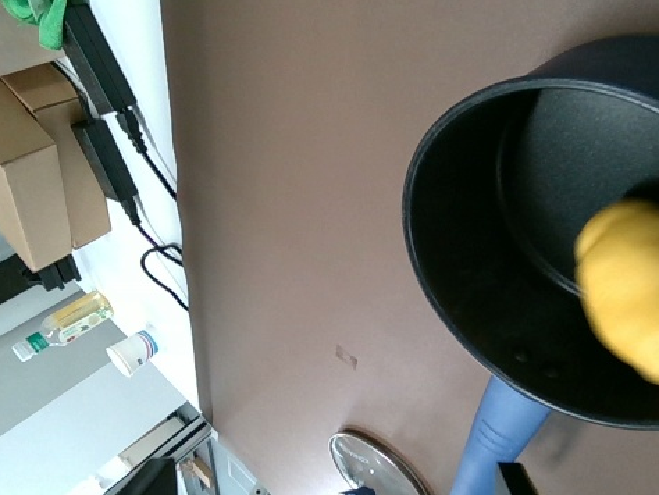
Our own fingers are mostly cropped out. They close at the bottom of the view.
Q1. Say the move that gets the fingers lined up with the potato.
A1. 13.6 centimetres to the right and 4.0 centimetres up

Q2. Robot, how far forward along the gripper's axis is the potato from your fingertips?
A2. 7.9 centimetres

